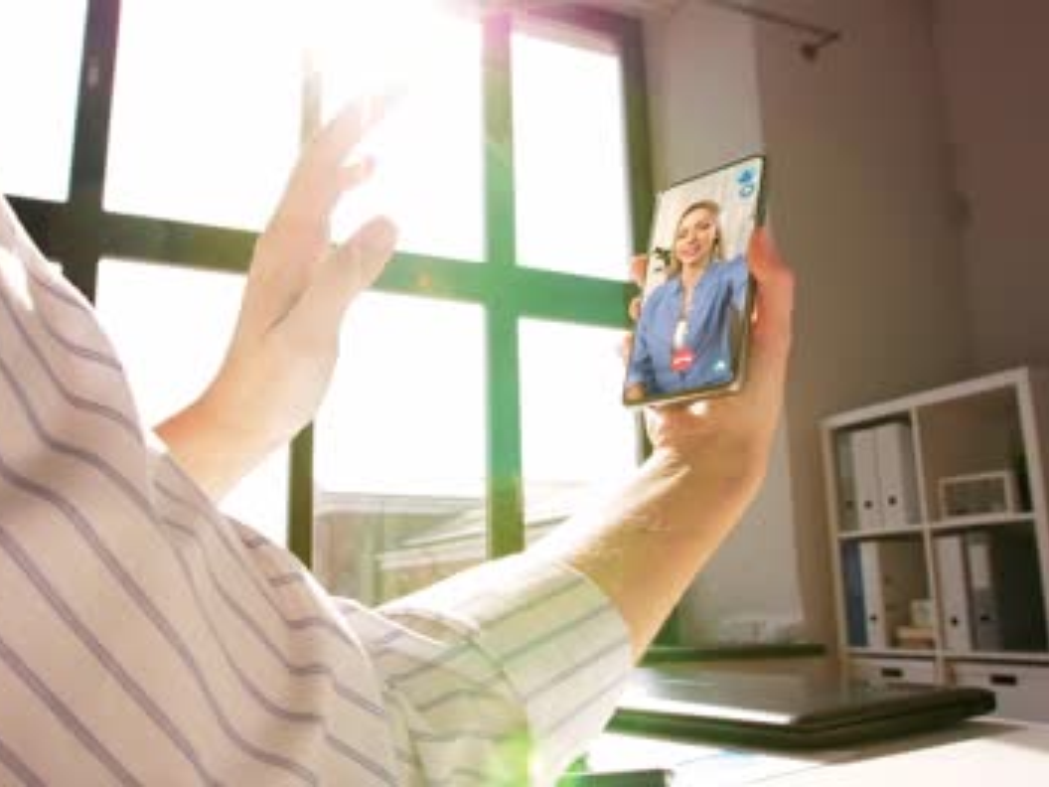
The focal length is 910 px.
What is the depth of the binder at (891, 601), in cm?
252.7
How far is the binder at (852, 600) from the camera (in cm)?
258.6
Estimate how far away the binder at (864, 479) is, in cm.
260.0
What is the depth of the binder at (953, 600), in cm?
232.0
